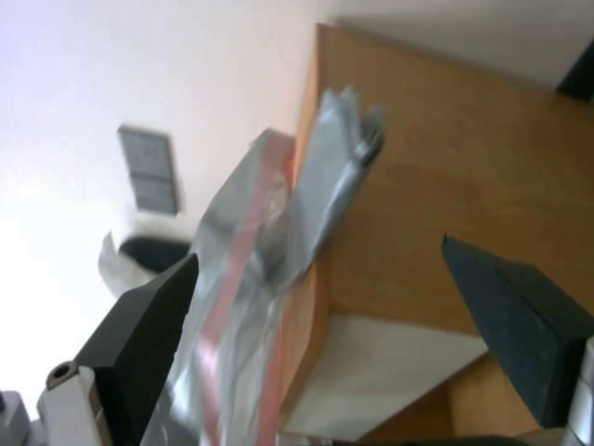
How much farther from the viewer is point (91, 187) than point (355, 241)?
Around 40.6 centimetres.
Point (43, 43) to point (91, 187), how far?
Around 24.9 centimetres.
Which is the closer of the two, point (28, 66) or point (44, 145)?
Point (28, 66).
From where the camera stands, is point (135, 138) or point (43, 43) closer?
Point (43, 43).
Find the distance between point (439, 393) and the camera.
Around 59.5 centimetres.
